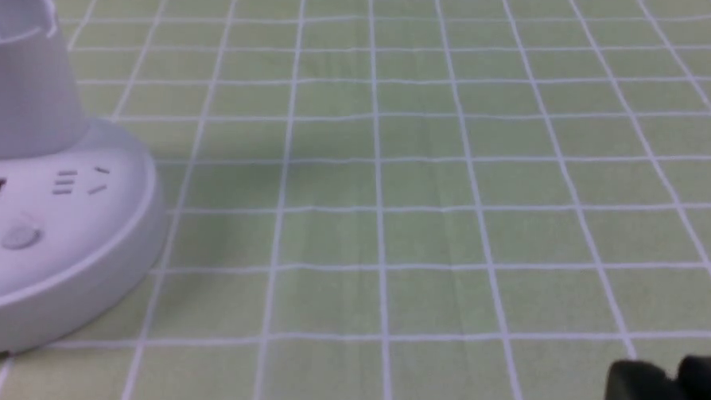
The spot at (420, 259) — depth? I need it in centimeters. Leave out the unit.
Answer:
32.5
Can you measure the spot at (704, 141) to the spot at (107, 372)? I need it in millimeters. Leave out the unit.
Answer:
324
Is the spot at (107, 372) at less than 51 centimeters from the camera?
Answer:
Yes
